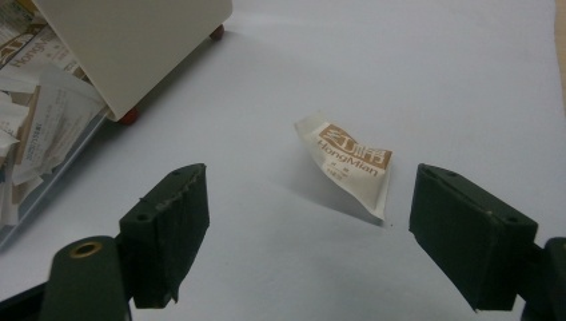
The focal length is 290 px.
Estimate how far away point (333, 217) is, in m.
0.16
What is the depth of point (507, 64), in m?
0.23
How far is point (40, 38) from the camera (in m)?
0.18
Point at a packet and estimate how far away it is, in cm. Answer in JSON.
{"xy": [354, 163], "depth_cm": 16.3}
